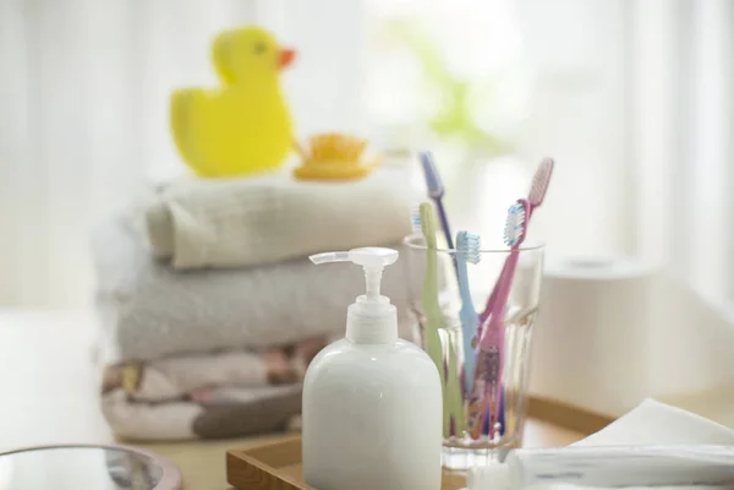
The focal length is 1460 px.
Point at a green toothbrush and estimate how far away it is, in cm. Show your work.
Pixel: (437, 325)
Edges: (422, 205), (449, 435)
Apparent span = √((449 - 422)² + (435 - 205)²) = 232 px
Real span ≈ 14.9 cm
Distance = focal length · real span / apparent span = 1460 · 14.9 / 232 = 93.8 cm
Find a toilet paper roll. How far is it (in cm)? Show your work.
Pixel: (593, 333)
Edges: (586, 408), (601, 259)
Apparent span = √((601 - 586)² + (408 - 259)²) = 150 px
Real span ≈ 10.9 cm
Distance = focal length · real span / apparent span = 1460 · 10.9 / 150 = 106.1 cm
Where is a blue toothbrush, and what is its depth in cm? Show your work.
Pixel: (466, 303)
Edges: (466, 232), (467, 398)
Apparent span = √((467 - 466)² + (398 - 232)²) = 166 px
Real span ≈ 10.4 cm
Distance = focal length · real span / apparent span = 1460 · 10.4 / 166 = 91.5 cm
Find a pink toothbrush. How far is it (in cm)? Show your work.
Pixel: (533, 202)
Edges: (485, 433), (546, 158)
Apparent span = √((546 - 485)² + (433 - 158)²) = 282 px
Real span ≈ 17.4 cm
Distance = focal length · real span / apparent span = 1460 · 17.4 / 282 = 90.1 cm
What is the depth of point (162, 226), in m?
1.038
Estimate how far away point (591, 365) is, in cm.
106.7
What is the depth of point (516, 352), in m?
0.962
